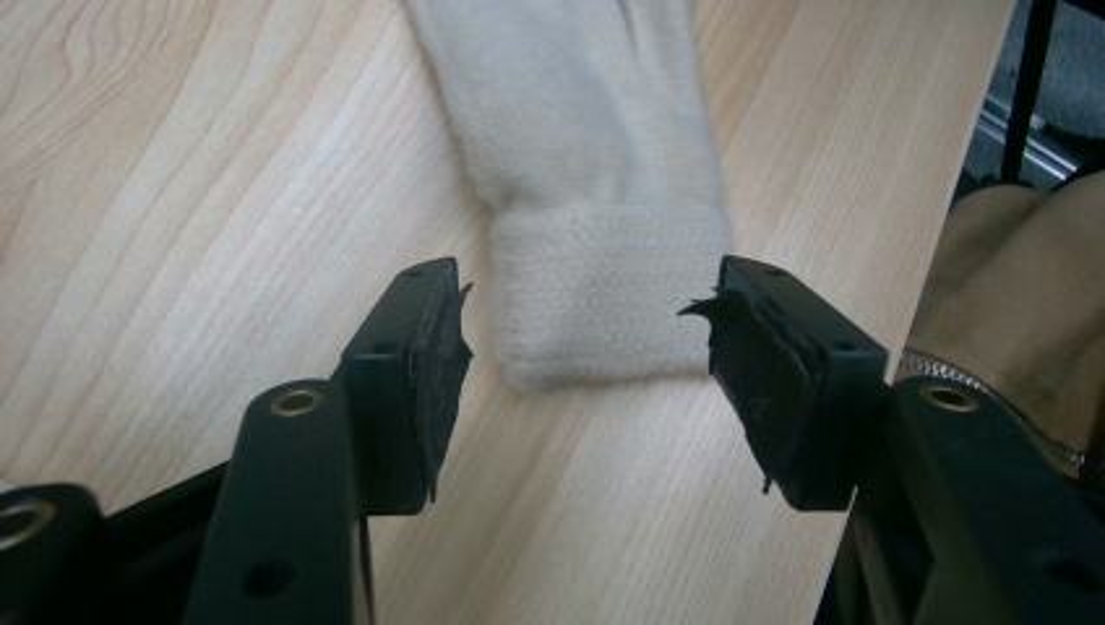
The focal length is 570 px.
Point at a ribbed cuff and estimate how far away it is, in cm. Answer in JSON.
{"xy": [603, 266], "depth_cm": 16.4}
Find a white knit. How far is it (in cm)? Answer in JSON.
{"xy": [634, 253], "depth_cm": 16.7}
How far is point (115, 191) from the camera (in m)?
0.166
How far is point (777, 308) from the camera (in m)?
0.089
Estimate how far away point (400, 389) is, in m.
0.077
